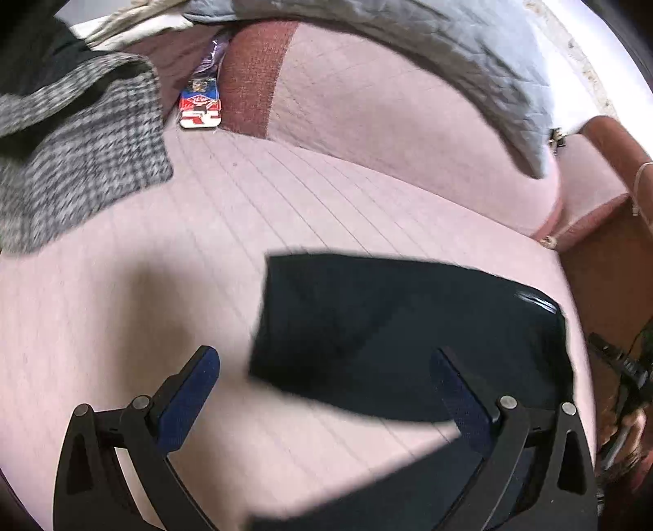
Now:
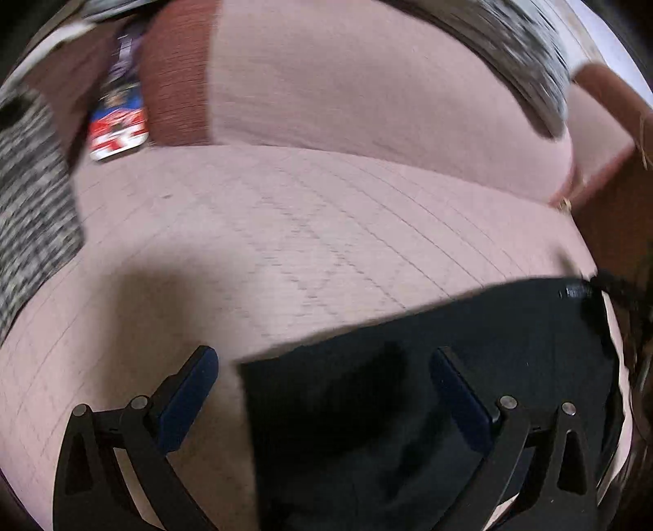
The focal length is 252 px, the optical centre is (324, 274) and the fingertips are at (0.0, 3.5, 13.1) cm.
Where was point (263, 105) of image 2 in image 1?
[304, 119]
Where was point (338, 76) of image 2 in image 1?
[358, 107]
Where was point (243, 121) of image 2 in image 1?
[290, 127]
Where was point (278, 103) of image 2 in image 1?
[314, 120]
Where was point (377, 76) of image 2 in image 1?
[386, 111]
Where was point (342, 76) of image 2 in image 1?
[361, 107]
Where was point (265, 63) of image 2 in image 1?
[310, 90]
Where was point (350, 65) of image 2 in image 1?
[368, 100]
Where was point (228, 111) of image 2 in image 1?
[281, 118]
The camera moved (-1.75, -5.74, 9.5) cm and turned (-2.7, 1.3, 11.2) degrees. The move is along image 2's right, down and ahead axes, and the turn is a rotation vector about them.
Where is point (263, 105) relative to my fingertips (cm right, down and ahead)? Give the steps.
In image 1: (304, 119)
Lens distortion: too large to triangulate
Depth by eye ≈ 19.2 cm
Right of the camera ≈ -5.8 cm
Down from the camera ≈ -15.8 cm
From the fingertips = (right, down, depth) - fingertips = (-5.8, -15.8, 19.2) - (0.0, 3.5, 13.1) = (-5.8, -19.3, 6.1) cm
Between the fingers? no
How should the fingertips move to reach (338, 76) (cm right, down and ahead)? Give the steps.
In image 1: (358, 107)
Lens distortion: too large to triangulate
Depth by eye ≈ 18.1 cm
Right of the camera ≈ 1.3 cm
Down from the camera ≈ -18.4 cm
From the fingertips = (right, down, depth) - fingertips = (1.3, -18.4, 18.1) - (0.0, 3.5, 13.1) = (1.3, -21.9, 5.0) cm
Between the fingers? no
